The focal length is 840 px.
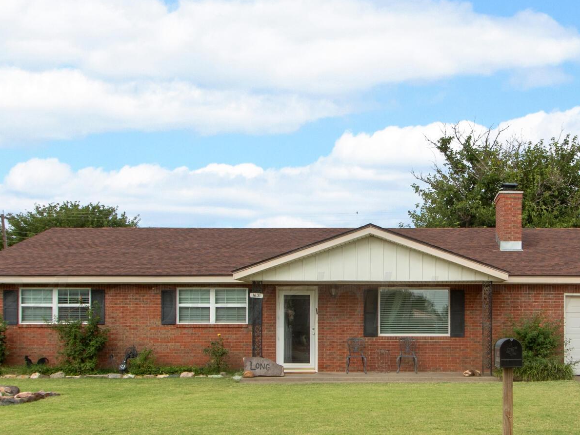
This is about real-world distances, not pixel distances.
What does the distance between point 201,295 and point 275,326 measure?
2057 mm

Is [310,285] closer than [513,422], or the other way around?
[513,422]

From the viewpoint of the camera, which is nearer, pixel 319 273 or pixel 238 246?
pixel 319 273

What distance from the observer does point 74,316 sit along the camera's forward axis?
21.5m

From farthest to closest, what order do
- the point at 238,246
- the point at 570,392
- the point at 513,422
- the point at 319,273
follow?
the point at 238,246 > the point at 319,273 > the point at 570,392 > the point at 513,422

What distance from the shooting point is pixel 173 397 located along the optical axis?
560 inches

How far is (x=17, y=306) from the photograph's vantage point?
21698 millimetres

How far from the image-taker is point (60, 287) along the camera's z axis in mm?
21582

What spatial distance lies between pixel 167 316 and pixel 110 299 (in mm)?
1470

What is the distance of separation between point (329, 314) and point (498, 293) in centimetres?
413

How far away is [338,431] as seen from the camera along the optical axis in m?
9.58

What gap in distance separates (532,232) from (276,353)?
845 centimetres

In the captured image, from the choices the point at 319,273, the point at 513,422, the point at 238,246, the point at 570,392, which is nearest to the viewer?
the point at 513,422

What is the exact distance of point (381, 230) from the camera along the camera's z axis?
18924 millimetres

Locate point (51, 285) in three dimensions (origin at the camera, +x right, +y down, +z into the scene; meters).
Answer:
(-5.74, 1.72, 21.52)

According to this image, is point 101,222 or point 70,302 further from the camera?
point 101,222

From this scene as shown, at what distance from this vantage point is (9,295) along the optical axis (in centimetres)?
2174

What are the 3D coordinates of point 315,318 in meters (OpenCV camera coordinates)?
(0.64, 2.45, 20.28)

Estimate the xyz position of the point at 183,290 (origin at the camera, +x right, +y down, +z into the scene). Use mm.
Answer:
(-2566, 1836, 21115)

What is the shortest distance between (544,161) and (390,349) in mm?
22709

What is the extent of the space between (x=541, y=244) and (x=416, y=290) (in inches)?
182

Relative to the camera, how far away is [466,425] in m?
9.82

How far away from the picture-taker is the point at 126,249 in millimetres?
23156
